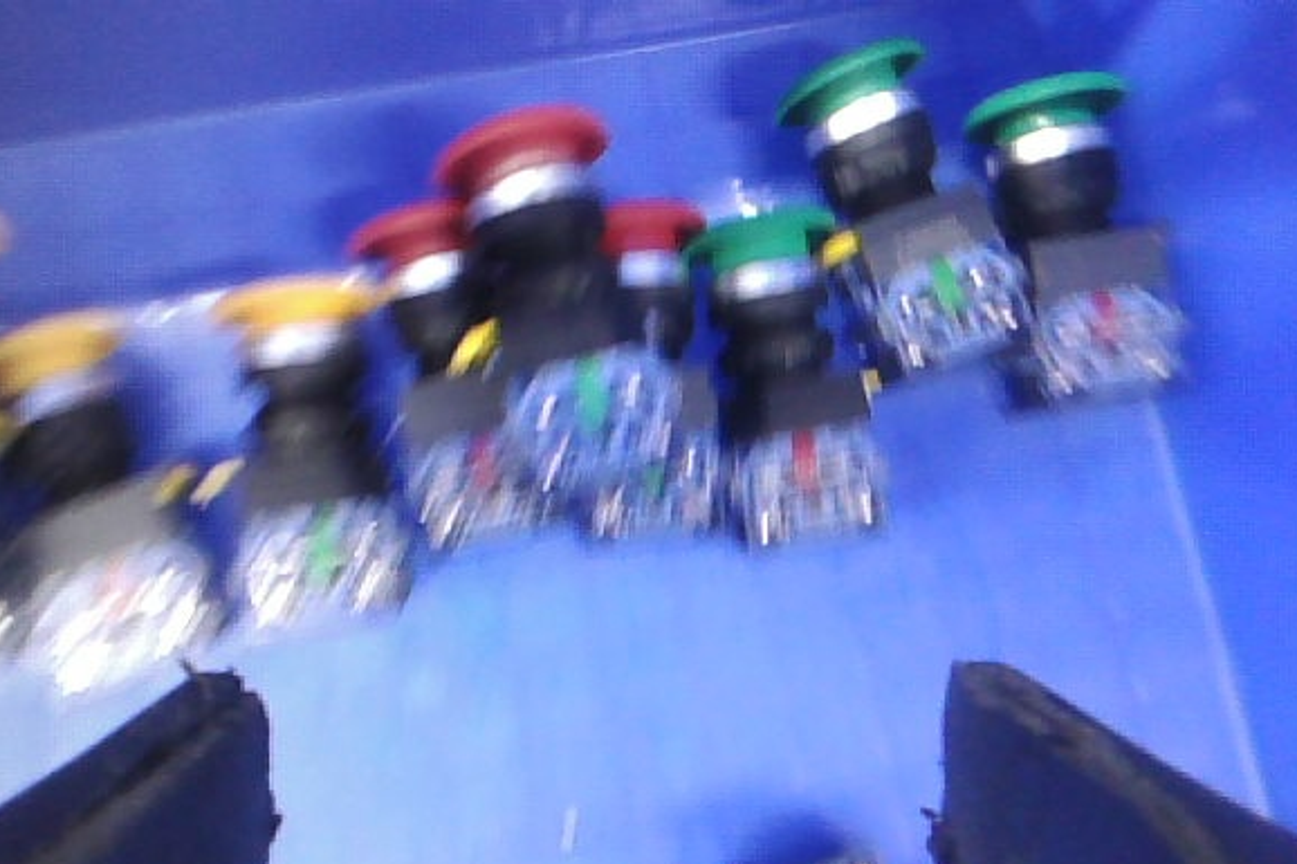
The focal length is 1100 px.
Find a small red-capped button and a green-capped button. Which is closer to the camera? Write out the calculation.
Small red-capped button: pixel (530, 135), depth ≈ 22.4 cm
Green-capped button: pixel (874, 68), depth ≈ 25.8 cm
Comparison: 22.4 < 25.8
Answer: small red-capped button
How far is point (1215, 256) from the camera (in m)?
0.26
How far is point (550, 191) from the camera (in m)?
0.23
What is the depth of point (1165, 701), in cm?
27.9
